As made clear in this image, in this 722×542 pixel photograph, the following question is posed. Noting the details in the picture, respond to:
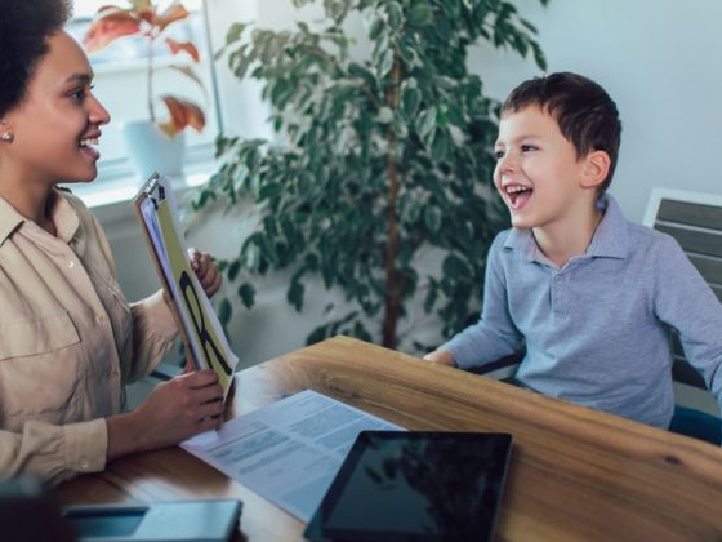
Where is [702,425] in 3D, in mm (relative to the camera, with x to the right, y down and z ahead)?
(638, 288, 1469)

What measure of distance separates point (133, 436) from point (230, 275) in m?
1.35

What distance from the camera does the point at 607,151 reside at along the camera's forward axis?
1.45 metres

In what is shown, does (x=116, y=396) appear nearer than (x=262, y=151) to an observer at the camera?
Yes

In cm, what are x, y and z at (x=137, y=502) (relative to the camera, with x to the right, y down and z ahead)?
(-24, 25, 85)

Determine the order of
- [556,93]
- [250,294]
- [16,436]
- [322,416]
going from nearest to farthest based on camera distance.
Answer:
[16,436], [322,416], [556,93], [250,294]

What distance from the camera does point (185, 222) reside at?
7.88ft

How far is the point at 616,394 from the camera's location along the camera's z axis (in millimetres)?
1378

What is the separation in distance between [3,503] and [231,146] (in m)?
1.95

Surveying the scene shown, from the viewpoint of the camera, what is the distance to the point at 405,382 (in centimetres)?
120

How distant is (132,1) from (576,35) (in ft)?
4.30

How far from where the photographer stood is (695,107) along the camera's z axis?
7.14 ft

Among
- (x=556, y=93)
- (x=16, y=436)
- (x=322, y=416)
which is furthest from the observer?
(x=556, y=93)

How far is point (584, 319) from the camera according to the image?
1384mm

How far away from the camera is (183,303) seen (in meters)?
1.01

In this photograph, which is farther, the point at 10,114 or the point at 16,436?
the point at 10,114

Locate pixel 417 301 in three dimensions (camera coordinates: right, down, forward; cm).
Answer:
(21, 11, 295)

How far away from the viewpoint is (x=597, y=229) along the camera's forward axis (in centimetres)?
137

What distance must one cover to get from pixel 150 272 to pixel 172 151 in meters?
0.37

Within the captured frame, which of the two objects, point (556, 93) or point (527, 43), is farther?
point (527, 43)

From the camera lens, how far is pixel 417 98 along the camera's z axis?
81.8 inches

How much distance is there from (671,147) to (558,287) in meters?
1.09

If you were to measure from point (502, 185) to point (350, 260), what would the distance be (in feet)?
3.48
